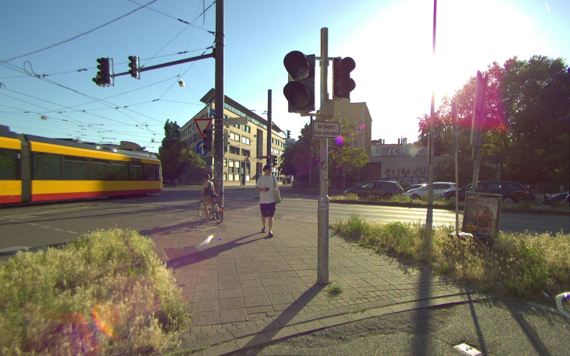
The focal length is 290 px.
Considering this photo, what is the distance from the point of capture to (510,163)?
38.1m

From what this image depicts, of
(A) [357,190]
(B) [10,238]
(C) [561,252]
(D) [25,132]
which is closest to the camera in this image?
(C) [561,252]

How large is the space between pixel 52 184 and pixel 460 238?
17738mm

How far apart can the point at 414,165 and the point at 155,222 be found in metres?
39.4

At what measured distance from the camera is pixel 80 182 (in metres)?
16.5

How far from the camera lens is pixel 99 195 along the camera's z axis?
19711 millimetres

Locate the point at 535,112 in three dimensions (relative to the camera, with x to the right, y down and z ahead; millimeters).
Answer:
(30013, -7913, 35403)

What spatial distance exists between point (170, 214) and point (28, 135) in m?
9.04

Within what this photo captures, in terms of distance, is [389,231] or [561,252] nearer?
[561,252]

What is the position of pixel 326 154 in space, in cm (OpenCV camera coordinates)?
(591, -373, 4412)

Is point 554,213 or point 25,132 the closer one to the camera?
point 554,213

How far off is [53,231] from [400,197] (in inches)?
618

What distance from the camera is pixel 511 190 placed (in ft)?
52.9

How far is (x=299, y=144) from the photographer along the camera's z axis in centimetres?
4201

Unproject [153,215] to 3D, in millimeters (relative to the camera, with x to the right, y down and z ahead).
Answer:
(-4921, 1244, 10759)

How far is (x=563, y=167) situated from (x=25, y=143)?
3917 centimetres

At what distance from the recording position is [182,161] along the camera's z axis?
204 ft

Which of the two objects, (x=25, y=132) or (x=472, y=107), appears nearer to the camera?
(x=472, y=107)

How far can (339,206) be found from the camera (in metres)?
14.3

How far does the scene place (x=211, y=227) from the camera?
8.29 meters

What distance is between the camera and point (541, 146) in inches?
1298

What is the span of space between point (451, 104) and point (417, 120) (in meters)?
75.5

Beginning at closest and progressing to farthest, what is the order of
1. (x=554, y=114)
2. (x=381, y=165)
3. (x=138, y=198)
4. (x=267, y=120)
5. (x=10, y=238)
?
(x=10, y=238), (x=138, y=198), (x=267, y=120), (x=554, y=114), (x=381, y=165)
